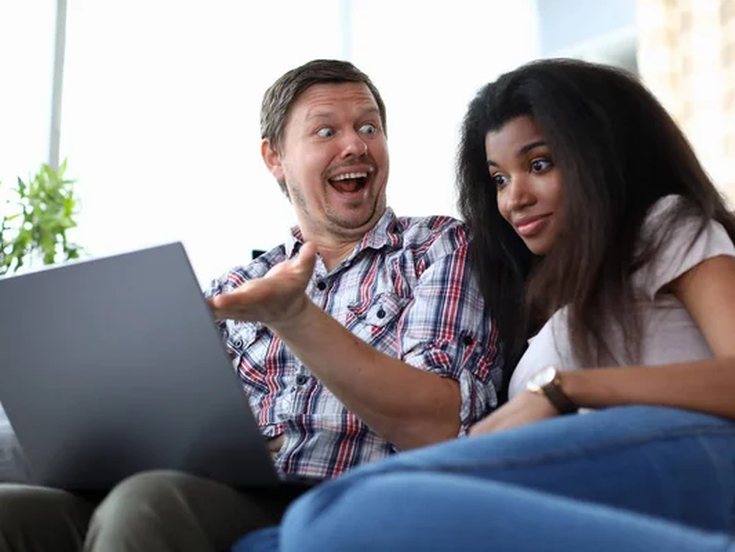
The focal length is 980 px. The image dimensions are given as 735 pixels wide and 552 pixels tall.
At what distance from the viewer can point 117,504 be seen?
1.02 m

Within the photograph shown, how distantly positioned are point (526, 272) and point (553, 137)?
0.27 meters

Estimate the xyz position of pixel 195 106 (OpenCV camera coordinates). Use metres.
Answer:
(-0.70, -0.68, 3.97)

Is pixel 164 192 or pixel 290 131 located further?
pixel 164 192

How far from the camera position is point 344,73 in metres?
1.77

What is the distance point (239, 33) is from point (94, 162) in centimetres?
93

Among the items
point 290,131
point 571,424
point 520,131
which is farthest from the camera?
point 290,131

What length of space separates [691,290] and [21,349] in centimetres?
78

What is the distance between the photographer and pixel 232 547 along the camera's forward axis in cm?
107

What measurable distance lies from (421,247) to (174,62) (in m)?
2.62

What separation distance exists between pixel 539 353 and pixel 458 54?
3685 millimetres

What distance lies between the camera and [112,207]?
3.67m

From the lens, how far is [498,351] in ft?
4.78

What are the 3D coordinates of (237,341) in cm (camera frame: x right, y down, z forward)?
(-21, 11, 163)

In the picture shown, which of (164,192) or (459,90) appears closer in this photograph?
(164,192)

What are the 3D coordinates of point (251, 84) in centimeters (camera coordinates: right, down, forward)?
(-49, -81, 416)

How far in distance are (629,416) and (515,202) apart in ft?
1.67

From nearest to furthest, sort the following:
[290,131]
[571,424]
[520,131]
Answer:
[571,424], [520,131], [290,131]

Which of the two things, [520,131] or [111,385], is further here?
[520,131]

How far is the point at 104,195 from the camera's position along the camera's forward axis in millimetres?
3655

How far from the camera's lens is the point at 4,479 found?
139 centimetres

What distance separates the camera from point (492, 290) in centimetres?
146

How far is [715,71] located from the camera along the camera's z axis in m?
3.73
